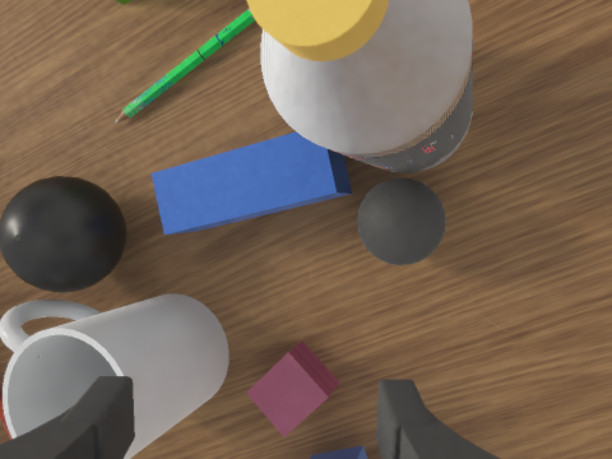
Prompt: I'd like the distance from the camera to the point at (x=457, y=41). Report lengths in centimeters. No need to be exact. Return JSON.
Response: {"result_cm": 15}

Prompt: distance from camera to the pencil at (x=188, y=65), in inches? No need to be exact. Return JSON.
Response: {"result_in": 12}

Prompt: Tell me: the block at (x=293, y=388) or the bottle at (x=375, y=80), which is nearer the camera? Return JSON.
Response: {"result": "bottle"}

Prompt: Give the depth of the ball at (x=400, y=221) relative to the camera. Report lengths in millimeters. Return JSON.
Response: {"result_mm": 239}

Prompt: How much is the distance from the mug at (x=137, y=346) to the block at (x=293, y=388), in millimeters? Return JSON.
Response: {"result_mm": 84}

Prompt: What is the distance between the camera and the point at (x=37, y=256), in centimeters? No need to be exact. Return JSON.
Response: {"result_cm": 28}

